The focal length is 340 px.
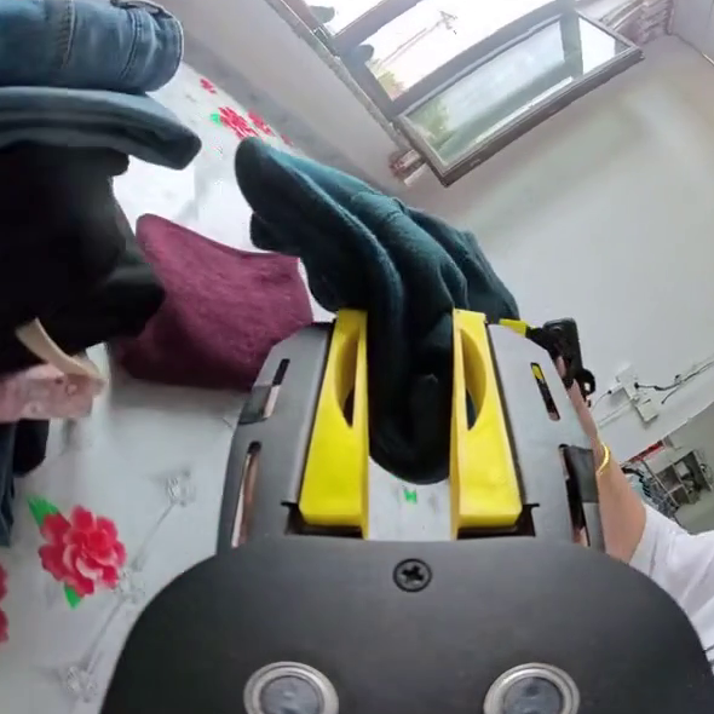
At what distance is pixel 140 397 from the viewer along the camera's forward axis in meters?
0.356

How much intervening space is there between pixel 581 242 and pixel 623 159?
25.60 inches

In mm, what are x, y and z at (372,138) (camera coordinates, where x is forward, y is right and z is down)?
(1640, 45, -1198)

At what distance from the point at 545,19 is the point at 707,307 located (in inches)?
80.95

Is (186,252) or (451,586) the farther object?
(186,252)

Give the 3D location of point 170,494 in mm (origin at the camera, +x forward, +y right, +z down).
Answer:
(325, -201, 147)

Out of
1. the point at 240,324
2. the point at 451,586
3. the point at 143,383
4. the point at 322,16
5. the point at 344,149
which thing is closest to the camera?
the point at 451,586

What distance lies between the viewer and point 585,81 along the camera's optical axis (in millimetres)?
1123

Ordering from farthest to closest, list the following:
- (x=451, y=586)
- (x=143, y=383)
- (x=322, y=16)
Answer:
(x=322, y=16) > (x=143, y=383) > (x=451, y=586)

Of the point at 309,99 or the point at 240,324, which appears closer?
the point at 240,324

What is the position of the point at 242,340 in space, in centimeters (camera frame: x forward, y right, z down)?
(45.2, -15.5, -1.9)

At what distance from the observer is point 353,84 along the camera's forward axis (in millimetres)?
1297

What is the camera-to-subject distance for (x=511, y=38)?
133.4cm

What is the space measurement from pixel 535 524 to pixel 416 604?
0.095 feet

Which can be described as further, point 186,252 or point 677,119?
point 677,119

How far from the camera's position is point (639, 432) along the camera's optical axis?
4.588 feet

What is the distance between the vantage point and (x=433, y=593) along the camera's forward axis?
4.8cm

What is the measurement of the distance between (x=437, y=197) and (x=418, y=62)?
0.884 metres

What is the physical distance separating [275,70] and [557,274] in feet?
5.791

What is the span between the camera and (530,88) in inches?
62.31

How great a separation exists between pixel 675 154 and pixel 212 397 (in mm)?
2544

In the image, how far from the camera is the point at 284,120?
132.5 cm

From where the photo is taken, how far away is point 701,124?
105.5 cm
